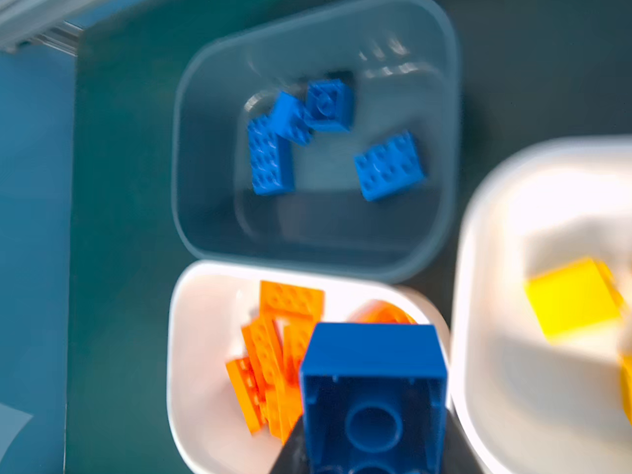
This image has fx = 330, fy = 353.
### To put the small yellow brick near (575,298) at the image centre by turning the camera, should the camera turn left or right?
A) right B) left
A

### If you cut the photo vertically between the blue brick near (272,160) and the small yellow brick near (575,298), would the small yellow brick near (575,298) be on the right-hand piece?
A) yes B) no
A

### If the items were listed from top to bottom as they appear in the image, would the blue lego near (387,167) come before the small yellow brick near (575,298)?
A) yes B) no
A

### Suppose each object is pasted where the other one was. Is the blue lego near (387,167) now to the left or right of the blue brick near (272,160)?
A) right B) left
B

